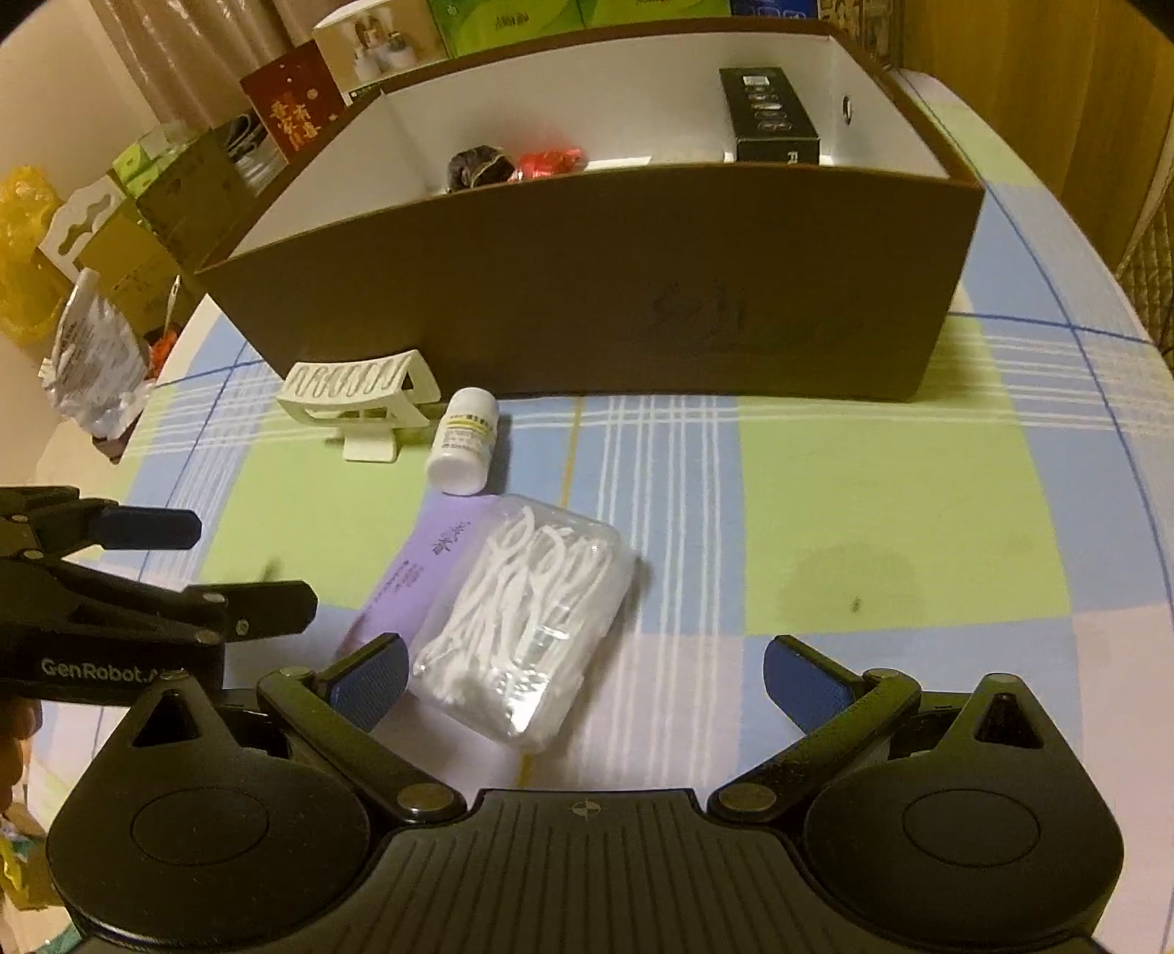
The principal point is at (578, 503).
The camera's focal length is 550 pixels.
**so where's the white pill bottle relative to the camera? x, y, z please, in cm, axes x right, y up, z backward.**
(-5.0, 2.8, -23.0)

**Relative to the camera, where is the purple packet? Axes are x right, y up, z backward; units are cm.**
(-6.6, -2.4, -21.3)

